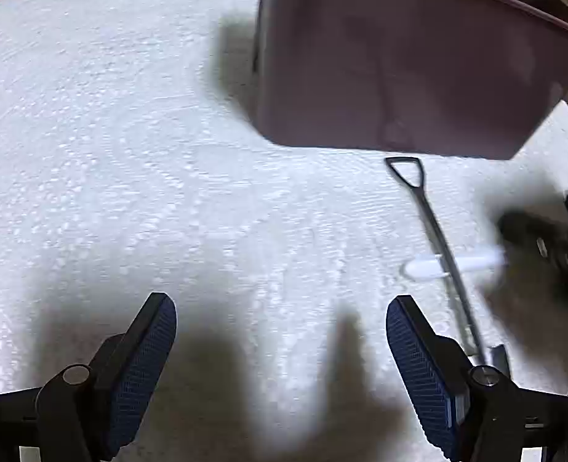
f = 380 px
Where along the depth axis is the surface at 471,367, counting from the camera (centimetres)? Roughly 8.0 cm from the viewpoint.
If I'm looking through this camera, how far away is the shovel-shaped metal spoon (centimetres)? Close to 17.4 cm.
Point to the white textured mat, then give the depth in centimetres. 93,126, 17.8 cm
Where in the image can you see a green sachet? I'd need a view that shows the green sachet, and this one doesn't.
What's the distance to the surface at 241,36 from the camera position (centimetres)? Looks like 23.3 cm.
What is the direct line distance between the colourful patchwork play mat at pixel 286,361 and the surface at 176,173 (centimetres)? I can't see the colourful patchwork play mat here.
